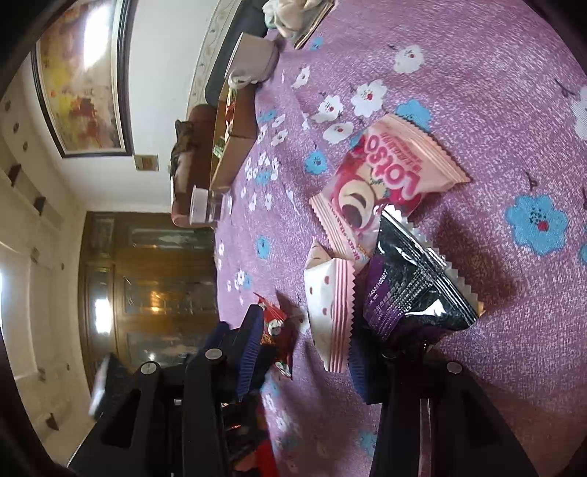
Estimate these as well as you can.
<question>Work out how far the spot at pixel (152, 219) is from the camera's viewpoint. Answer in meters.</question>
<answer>roughly 2.879 m</answer>
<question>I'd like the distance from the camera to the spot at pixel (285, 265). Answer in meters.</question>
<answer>roughly 0.191 m</answer>
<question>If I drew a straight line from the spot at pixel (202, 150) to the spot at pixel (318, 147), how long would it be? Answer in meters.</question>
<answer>roughly 1.463 m</answer>
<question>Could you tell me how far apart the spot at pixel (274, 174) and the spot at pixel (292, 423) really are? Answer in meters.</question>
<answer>roughly 0.248 m</answer>
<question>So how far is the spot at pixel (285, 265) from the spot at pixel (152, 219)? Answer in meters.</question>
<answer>roughly 3.523 m</answer>
